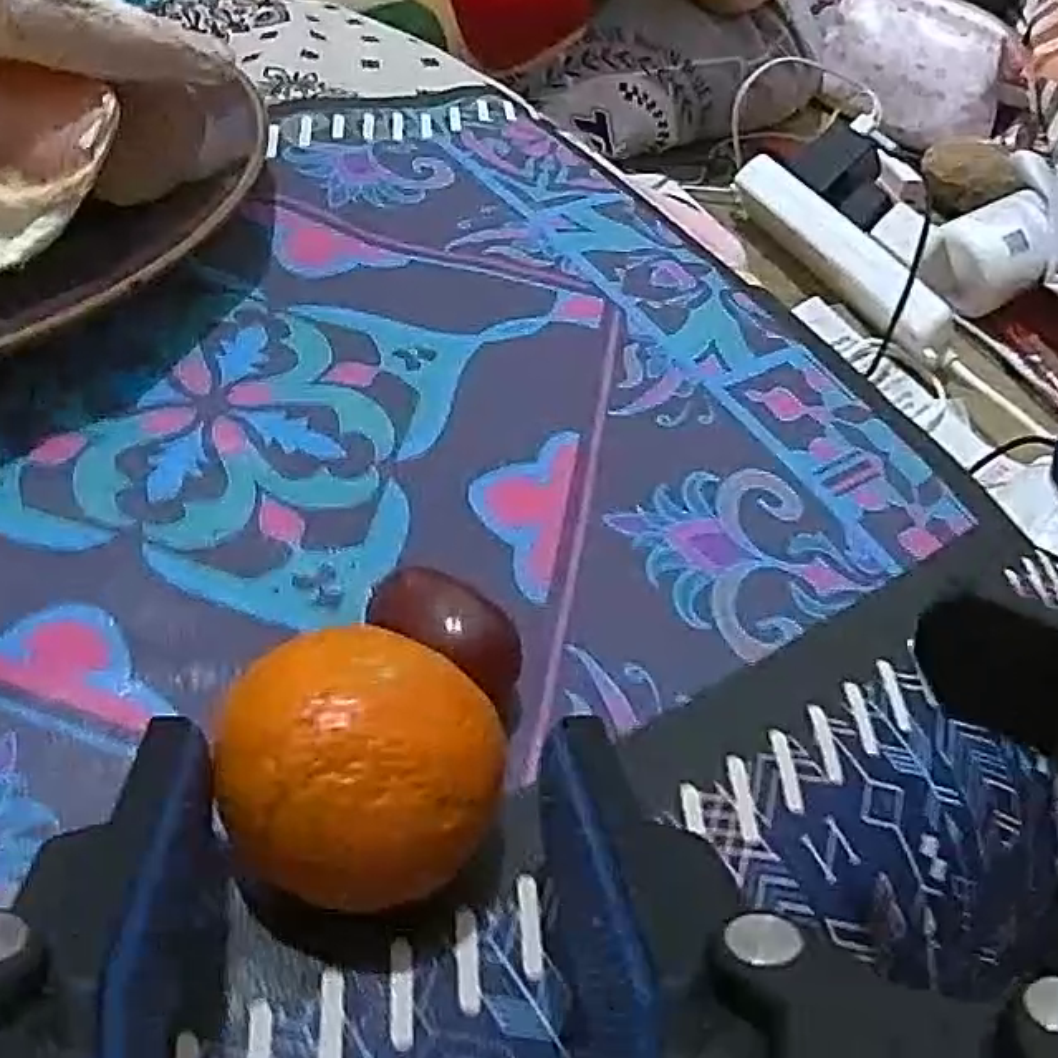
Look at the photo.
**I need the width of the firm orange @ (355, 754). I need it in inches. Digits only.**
1.4

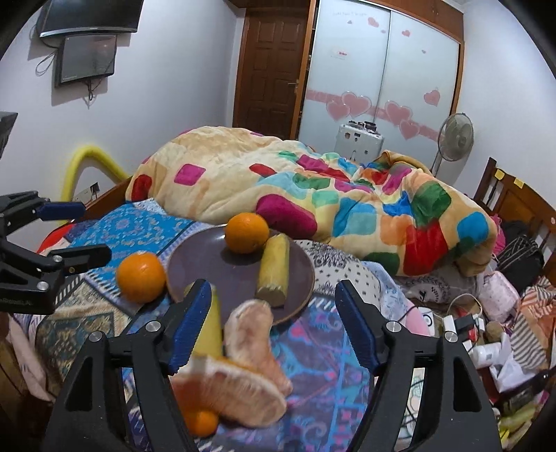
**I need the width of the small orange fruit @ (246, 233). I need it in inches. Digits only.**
2.6

